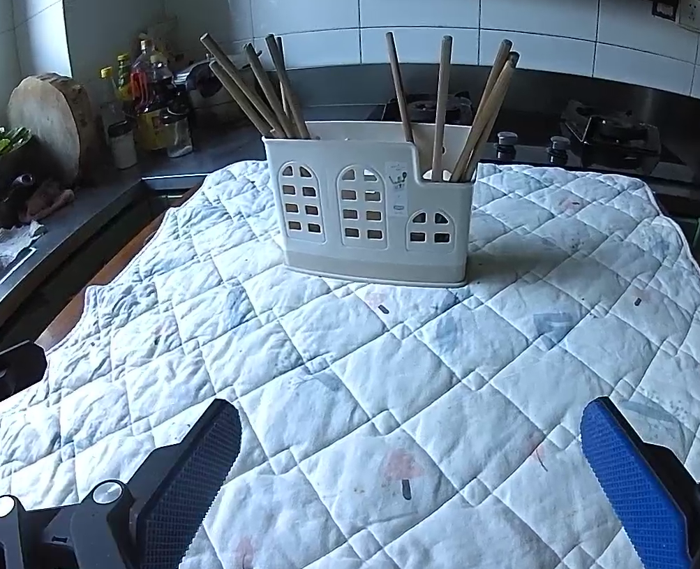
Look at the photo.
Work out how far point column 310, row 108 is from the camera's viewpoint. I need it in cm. 117.7 cm
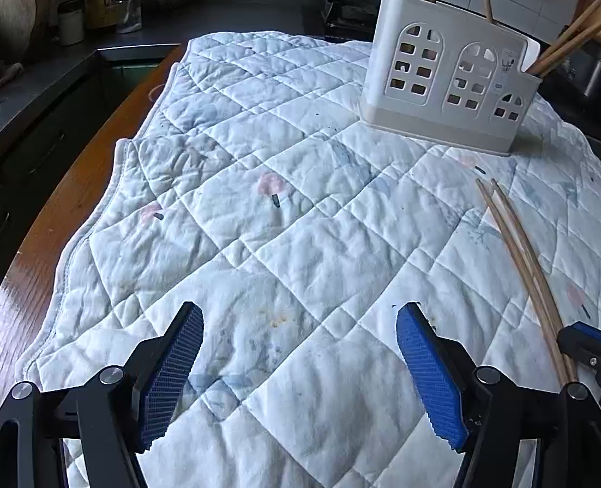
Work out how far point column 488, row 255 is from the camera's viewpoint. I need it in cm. 23.0 cm
